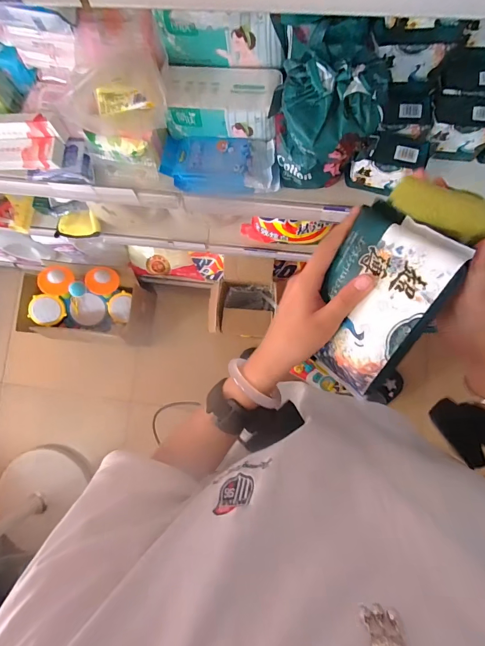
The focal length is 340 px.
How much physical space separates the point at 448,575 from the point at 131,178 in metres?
0.693

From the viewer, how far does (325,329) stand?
0.985 ft

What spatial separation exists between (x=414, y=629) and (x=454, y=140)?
0.657 metres

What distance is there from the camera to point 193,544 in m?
0.223

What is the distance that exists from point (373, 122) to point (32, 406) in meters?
1.672

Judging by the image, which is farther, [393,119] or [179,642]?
[393,119]

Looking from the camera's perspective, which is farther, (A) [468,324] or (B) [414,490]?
(A) [468,324]

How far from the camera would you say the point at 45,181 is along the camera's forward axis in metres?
0.654

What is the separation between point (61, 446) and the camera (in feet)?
4.873

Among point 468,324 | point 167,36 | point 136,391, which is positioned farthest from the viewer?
point 136,391

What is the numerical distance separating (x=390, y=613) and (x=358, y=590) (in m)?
0.017

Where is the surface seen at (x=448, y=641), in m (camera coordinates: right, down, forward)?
(0.101, 0.156, 0.166)

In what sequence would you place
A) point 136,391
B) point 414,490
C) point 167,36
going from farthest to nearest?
1. point 136,391
2. point 167,36
3. point 414,490

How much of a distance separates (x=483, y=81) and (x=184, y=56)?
0.482 m

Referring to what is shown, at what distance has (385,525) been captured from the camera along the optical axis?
0.752 ft

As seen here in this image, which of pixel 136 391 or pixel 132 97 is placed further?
pixel 136 391

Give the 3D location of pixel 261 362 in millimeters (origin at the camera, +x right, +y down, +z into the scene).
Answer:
(18, 38, 322)

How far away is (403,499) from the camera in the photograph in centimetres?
24.7

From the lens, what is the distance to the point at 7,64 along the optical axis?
0.616 meters

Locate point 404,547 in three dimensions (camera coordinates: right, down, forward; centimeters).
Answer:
(10.3, 14.2, 21.4)

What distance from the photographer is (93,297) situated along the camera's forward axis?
1277 mm

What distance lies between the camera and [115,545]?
0.757 feet

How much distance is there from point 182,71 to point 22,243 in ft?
3.175
